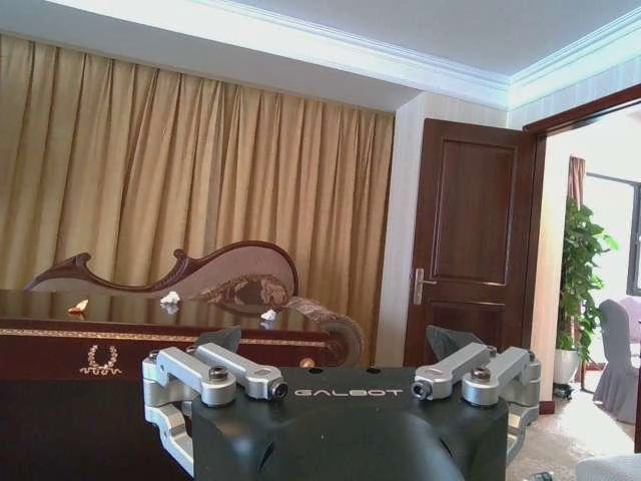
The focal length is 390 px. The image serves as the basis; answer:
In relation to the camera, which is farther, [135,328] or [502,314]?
[502,314]

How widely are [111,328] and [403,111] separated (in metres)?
2.723

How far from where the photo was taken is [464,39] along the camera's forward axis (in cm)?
251.4

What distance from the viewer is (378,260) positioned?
360.0 centimetres

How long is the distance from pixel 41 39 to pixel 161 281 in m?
1.918

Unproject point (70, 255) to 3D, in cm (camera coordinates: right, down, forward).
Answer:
(-181.8, 8.9, 288.1)

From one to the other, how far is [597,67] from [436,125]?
3.155ft

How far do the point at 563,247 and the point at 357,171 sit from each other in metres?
1.855

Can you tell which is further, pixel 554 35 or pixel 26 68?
pixel 26 68

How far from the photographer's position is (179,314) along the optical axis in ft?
3.951

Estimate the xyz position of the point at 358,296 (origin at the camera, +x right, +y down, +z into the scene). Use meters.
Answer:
(0.380, 0.481, 3.556)

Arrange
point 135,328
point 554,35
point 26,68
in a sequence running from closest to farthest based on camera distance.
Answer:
point 135,328, point 554,35, point 26,68

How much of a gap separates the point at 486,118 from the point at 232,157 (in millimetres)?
2013

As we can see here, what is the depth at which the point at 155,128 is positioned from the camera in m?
3.057

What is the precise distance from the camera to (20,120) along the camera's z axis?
2783 millimetres

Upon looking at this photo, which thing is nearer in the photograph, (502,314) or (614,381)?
(502,314)

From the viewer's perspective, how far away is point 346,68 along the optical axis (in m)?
2.625

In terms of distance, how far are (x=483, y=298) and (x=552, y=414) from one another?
1.154 meters

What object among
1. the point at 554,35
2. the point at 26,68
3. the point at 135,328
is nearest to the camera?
the point at 135,328

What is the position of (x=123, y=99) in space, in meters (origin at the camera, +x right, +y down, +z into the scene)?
(-1.463, -1.091, 2.961)

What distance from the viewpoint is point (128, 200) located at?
2.996m

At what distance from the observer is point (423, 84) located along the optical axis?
279.1 centimetres

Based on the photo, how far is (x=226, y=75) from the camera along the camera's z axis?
296.8cm
